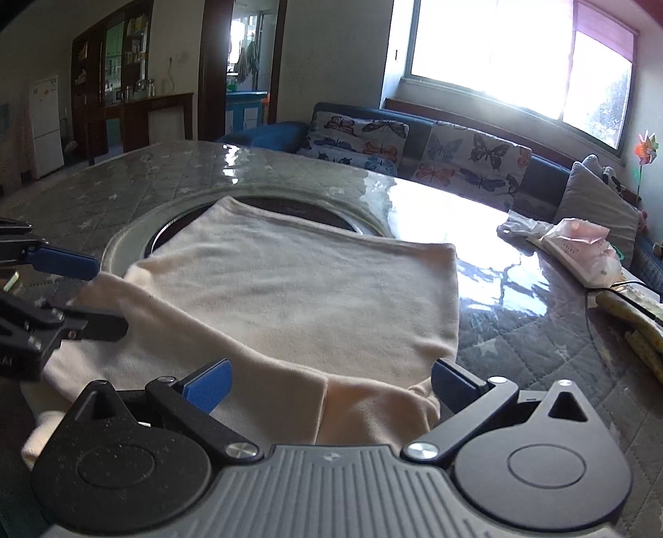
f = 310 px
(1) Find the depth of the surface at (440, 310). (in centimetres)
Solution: About 23.4 cm.
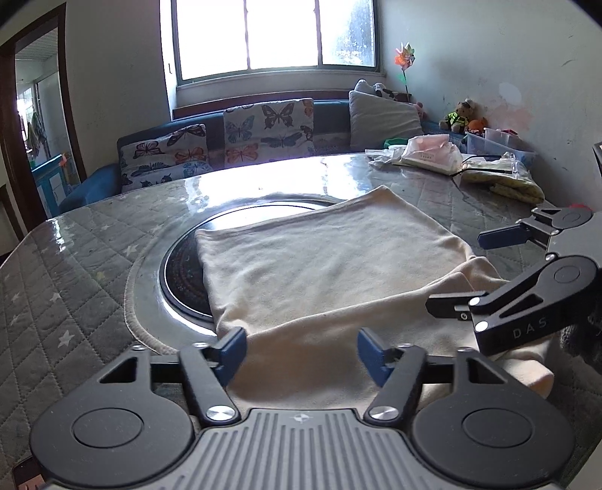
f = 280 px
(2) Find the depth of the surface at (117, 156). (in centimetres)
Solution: About 159.1 cm.
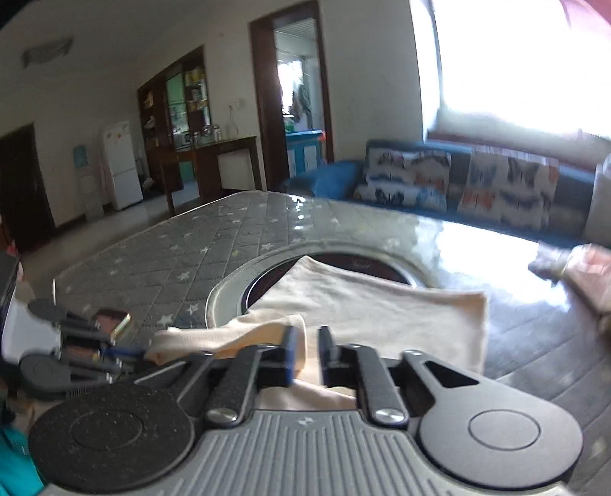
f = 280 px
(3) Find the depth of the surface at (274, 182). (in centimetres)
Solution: About 297.5 cm.
